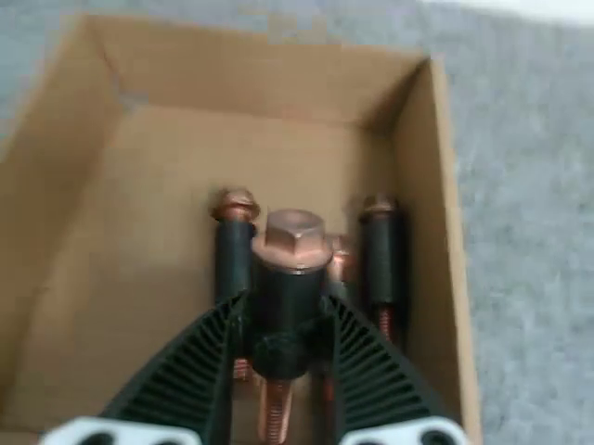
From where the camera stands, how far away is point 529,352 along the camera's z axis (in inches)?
6.79

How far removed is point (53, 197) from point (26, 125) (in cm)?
3.2

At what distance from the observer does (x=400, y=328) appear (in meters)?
0.16

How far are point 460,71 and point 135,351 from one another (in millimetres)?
227

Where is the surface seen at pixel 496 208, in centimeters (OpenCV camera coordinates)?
(9.2, -0.7, 20.5)

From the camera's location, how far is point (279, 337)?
0.345 ft

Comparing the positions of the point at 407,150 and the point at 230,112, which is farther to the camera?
the point at 230,112

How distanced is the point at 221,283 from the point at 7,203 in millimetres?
80

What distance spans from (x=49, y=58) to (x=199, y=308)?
111mm

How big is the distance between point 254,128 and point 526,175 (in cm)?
14.1

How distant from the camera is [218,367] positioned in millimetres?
91

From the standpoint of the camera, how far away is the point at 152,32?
0.583 feet

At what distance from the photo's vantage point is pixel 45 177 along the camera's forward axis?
0.16 meters

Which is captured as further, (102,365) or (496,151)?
(496,151)

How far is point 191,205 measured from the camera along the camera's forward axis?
0.19m

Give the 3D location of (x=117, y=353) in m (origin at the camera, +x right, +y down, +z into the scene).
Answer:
(-0.072, 0.050, 0.160)

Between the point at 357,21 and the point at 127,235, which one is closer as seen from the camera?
the point at 127,235

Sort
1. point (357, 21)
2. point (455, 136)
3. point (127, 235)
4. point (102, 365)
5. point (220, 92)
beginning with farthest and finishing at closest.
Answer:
point (357, 21) → point (455, 136) → point (220, 92) → point (127, 235) → point (102, 365)

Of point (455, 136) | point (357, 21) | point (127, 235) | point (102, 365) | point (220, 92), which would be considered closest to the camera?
point (102, 365)

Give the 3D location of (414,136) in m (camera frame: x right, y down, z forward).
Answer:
(0.047, -0.038, 0.185)

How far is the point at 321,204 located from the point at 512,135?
116 mm

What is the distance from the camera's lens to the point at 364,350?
0.10 metres

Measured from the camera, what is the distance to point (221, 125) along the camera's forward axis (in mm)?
214
